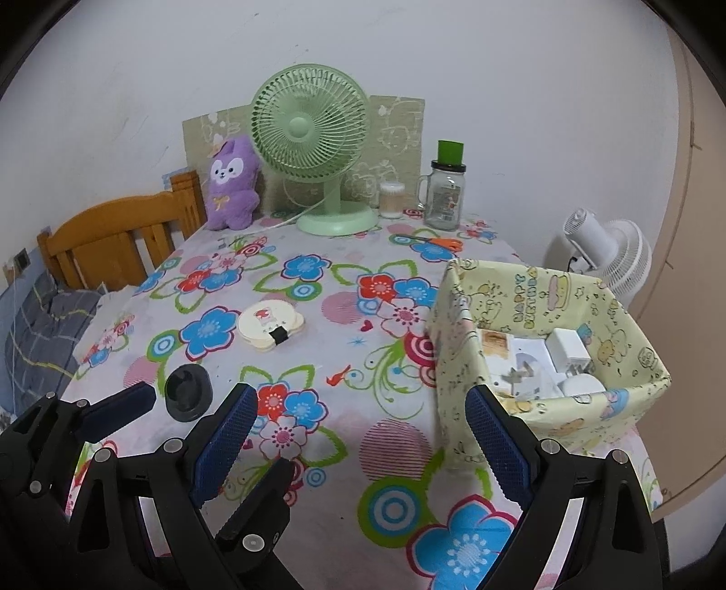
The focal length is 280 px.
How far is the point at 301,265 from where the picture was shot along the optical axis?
0.429 meters

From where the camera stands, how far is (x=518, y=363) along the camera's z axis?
24.7 cm

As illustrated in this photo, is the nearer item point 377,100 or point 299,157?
point 299,157

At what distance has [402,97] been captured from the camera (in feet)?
1.603

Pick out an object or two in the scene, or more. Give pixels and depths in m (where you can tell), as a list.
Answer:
- glass mug jar (445,194)
- purple plush (231,186): 0.514 m
- cotton-swab jar (391,199): 0.571 m
- black round cap (187,392): 0.229 m
- black clasp (280,335): 0.293 m
- yellow patterned box (539,295): 0.241 m

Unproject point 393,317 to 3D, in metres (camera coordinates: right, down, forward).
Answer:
(0.039, 0.007, 0.329)

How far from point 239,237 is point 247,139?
24.1 centimetres

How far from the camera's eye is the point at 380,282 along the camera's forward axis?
39.0 centimetres

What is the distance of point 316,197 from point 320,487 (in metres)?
0.622

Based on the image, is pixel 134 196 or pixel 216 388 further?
pixel 134 196

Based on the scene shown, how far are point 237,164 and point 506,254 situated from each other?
1.926 ft

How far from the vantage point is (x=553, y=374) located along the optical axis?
0.787ft

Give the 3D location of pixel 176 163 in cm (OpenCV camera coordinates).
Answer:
(-48.8, -39.2, 54.4)

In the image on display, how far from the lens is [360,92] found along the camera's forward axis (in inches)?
12.98

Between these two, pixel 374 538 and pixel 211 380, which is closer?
pixel 374 538

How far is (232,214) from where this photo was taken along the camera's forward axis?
1.776 feet

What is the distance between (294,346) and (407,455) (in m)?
0.163

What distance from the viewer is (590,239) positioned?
1.658 ft
